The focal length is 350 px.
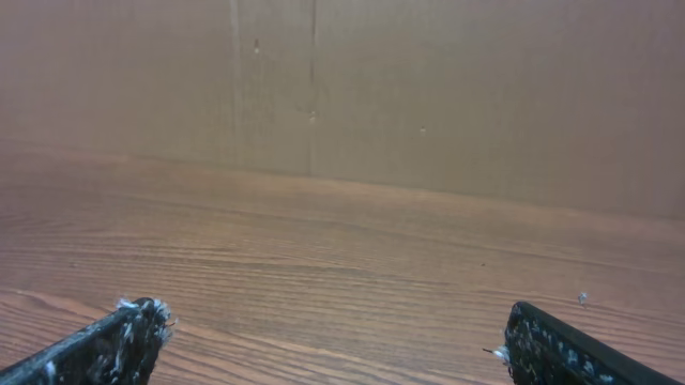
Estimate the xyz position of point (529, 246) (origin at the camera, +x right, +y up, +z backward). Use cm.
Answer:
(25.9, -7.6, -47.2)

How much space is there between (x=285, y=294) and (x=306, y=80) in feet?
1.22

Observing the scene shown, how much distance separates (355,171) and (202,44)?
1.138 feet

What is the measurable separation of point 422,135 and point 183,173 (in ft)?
1.43

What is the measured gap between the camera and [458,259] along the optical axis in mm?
436

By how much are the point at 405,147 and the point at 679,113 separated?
0.41 m

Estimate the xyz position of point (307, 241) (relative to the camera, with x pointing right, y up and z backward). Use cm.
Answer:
(-4.2, -6.6, -45.8)

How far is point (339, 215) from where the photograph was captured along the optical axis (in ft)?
1.73

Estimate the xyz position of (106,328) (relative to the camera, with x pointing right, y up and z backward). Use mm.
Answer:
(-50, -29, -73)

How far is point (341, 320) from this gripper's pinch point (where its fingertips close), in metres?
0.26

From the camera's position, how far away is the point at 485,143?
57.9 cm

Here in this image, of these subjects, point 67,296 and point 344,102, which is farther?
point 344,102

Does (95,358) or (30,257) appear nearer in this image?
(95,358)

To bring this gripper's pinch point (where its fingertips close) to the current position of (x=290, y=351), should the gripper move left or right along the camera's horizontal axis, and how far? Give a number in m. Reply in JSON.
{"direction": "left", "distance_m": 0.042}

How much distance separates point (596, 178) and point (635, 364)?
0.63 metres

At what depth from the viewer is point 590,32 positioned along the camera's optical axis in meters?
0.50

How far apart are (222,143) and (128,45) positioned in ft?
0.78

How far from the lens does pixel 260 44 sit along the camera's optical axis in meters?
0.58

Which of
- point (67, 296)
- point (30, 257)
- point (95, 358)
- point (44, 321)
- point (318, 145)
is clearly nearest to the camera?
point (95, 358)

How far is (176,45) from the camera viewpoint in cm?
60.6

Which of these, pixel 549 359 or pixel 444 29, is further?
pixel 444 29

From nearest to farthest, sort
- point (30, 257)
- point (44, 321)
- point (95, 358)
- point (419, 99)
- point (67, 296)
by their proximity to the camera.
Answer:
point (95, 358), point (44, 321), point (67, 296), point (30, 257), point (419, 99)

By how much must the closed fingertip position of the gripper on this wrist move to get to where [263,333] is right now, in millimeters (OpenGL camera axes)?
(-69, -96, -224)

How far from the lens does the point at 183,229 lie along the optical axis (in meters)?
0.47

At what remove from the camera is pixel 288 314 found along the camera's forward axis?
34.0 cm

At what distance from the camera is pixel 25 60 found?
67.3 centimetres

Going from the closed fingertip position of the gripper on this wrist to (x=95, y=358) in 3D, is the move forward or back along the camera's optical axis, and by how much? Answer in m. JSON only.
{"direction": "back", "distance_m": 0.027}
